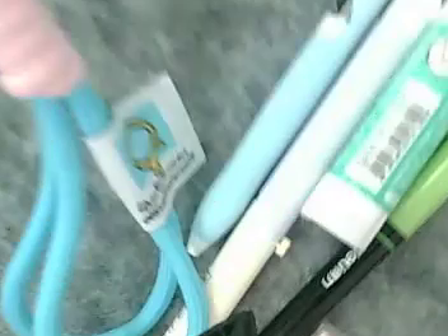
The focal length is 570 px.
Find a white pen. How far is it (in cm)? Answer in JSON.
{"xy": [271, 215], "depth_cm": 15.3}
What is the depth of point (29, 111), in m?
0.155
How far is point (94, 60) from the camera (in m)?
0.154
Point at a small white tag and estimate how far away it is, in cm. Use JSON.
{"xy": [149, 153], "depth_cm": 13.5}
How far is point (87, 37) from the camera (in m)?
0.153
